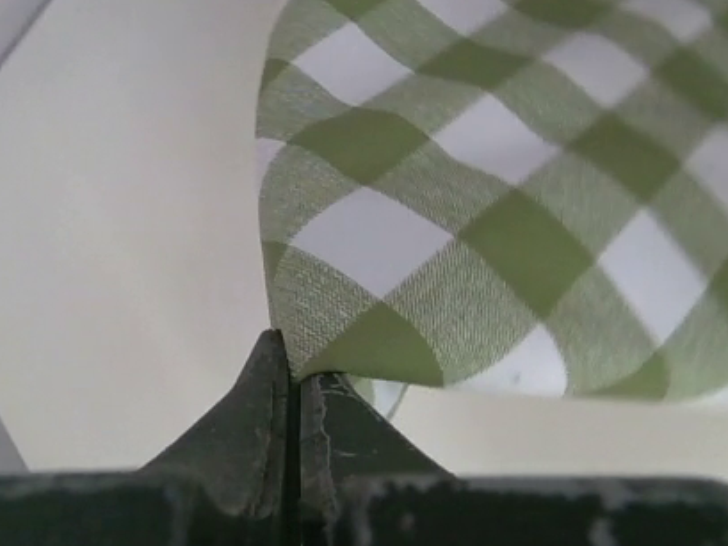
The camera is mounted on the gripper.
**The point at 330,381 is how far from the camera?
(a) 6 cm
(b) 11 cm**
(b)

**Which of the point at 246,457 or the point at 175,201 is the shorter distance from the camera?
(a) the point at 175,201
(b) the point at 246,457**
(b)

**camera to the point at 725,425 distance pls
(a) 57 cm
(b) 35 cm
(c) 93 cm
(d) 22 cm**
(b)

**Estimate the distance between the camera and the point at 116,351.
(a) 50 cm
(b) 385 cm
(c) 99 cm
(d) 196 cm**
(a)

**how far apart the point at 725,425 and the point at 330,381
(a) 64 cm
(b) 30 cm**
(b)

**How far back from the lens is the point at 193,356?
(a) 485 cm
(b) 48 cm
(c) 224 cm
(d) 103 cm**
(b)

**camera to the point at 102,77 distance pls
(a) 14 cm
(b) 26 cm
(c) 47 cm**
(c)

